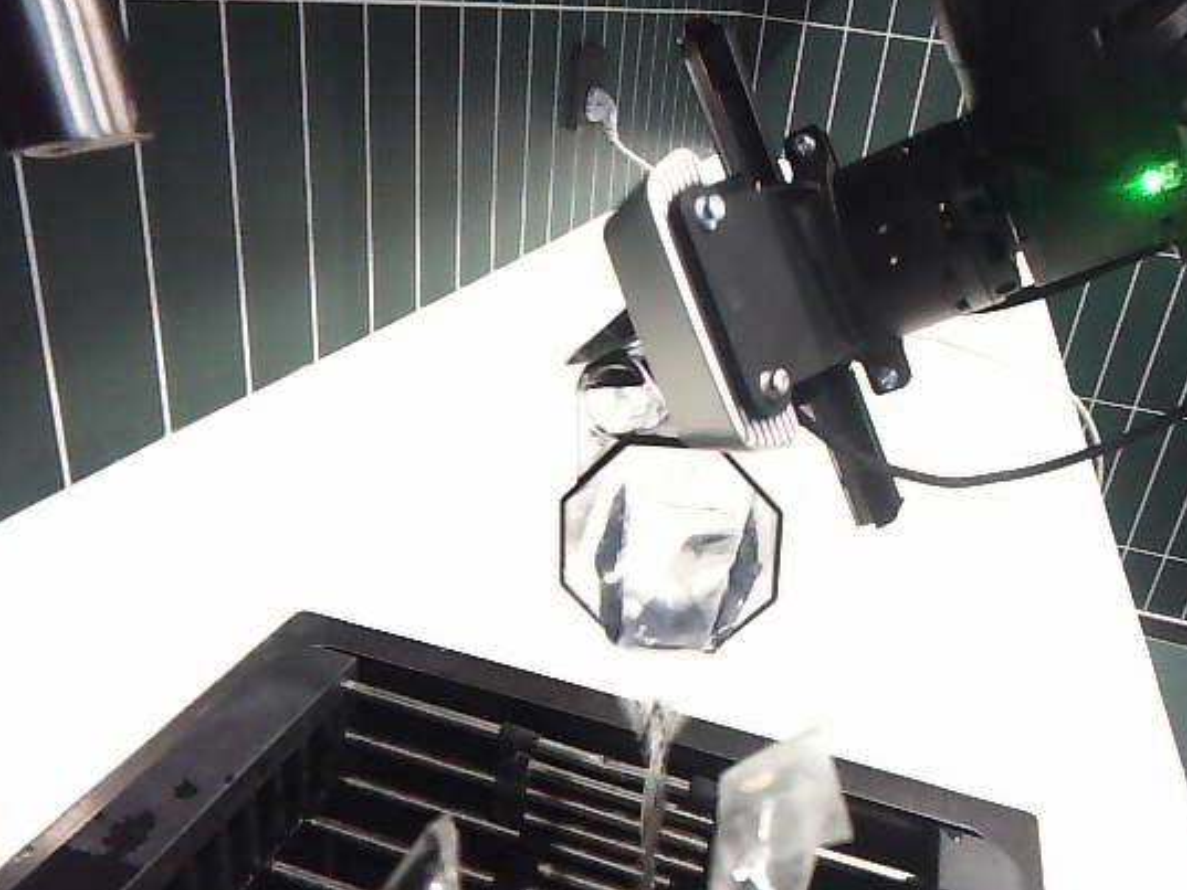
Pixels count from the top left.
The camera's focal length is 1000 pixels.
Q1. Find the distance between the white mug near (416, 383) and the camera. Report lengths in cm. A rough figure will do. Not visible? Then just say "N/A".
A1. N/A

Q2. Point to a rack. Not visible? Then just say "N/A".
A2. (505, 860)

